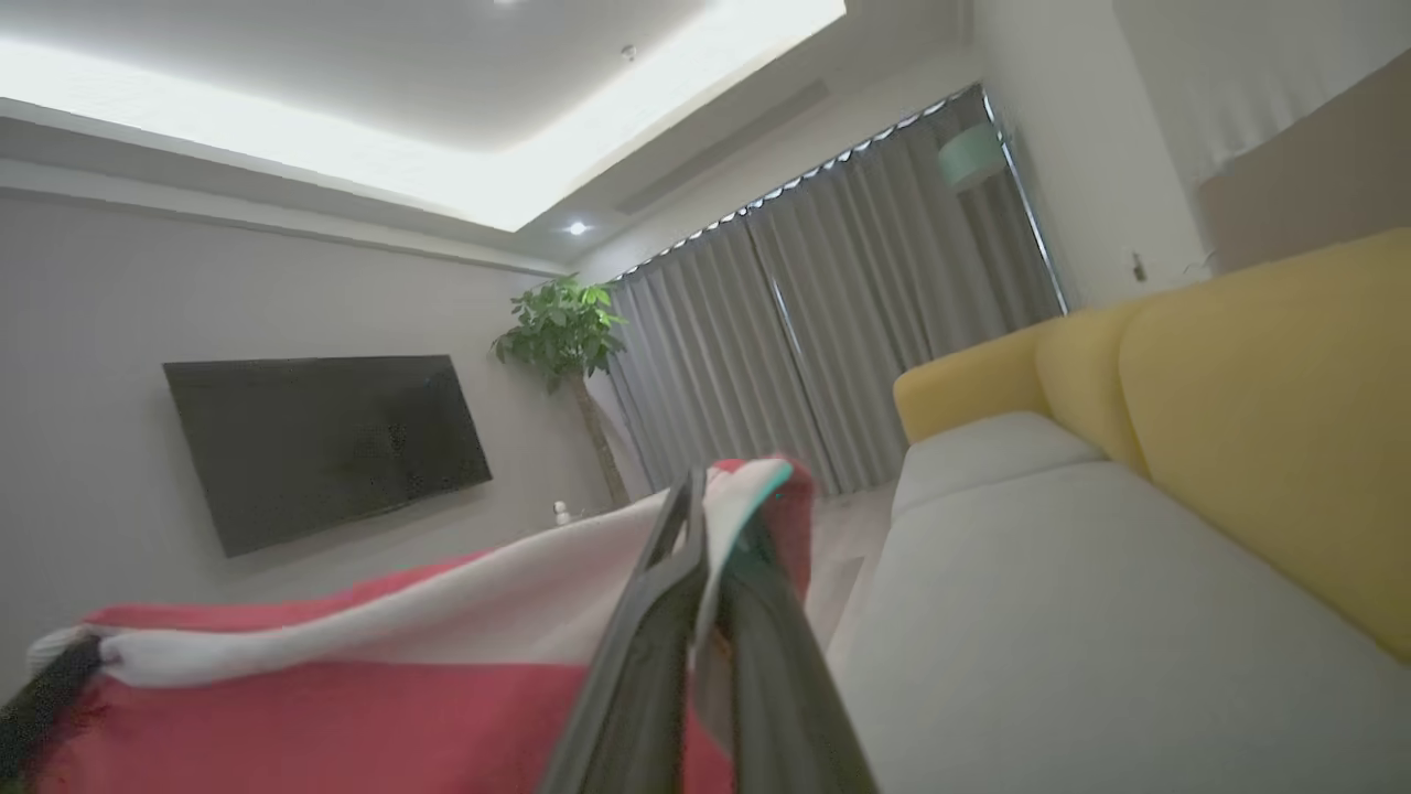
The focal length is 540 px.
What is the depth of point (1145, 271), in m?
1.685
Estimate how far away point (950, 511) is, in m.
1.222
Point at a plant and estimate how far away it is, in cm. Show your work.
Location: (560, 340)
Edges: (500, 358), (608, 312)
Apparent size = sqrt((608 - 500)^2 + (358 - 312)^2) = 117 px
Real size ≈ 71.5 cm
Depth = focal length * real size / apparent size = 540 * 71.5 / 117 = 330.0 cm
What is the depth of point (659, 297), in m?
3.963
